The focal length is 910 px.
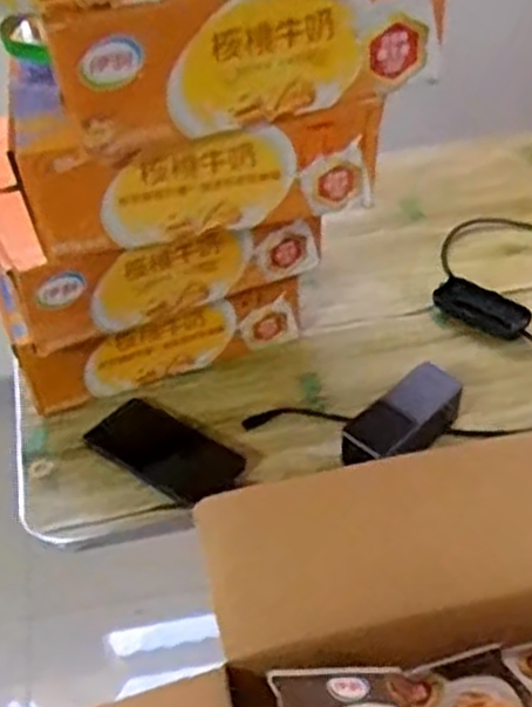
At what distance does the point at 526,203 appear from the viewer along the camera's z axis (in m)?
1.24

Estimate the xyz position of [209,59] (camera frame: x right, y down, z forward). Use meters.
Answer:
(-0.042, -0.218, 0.699)

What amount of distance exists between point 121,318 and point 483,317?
1.348 ft

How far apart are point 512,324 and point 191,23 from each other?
517 millimetres

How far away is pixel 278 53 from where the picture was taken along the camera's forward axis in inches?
28.15

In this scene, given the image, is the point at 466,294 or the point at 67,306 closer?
the point at 67,306

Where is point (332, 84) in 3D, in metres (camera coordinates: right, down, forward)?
(0.053, -0.215, 0.751)

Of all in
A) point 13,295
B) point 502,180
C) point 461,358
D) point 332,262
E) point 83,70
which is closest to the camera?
point 83,70

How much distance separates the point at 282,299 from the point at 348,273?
15.0cm

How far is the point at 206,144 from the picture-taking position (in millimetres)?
760

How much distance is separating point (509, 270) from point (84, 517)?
591 mm

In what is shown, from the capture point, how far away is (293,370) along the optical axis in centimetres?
101.5

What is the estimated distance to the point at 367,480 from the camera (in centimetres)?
65.4

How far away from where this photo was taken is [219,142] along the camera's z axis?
0.76m

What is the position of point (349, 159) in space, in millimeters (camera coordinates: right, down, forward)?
(73, -167, 806)

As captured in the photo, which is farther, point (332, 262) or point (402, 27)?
point (332, 262)

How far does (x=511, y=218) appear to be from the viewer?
1.23 m

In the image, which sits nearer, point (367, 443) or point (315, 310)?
point (367, 443)

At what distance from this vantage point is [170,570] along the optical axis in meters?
1.77

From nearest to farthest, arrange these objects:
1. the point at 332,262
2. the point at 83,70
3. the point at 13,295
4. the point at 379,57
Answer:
1. the point at 83,70
2. the point at 379,57
3. the point at 13,295
4. the point at 332,262

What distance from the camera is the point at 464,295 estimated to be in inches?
41.92

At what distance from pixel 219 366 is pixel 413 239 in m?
0.31

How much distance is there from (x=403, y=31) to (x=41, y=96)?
0.34 m
